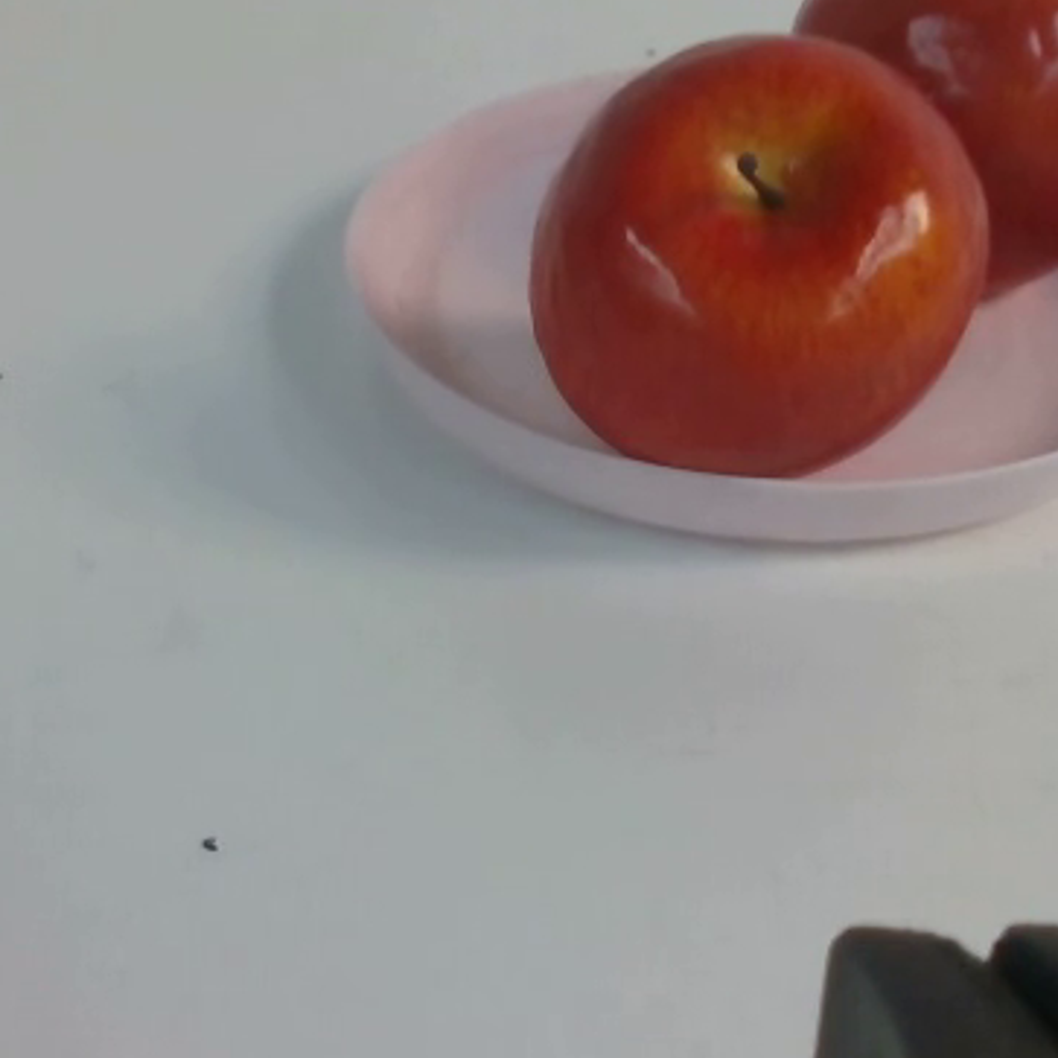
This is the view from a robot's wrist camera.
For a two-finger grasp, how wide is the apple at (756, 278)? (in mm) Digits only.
78
